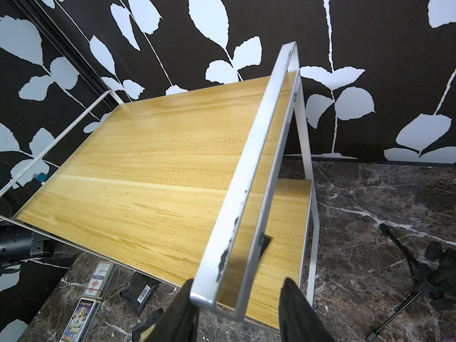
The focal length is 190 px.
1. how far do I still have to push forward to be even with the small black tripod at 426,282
112 mm
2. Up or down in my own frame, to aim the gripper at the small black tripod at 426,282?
down
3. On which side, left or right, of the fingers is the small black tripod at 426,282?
right
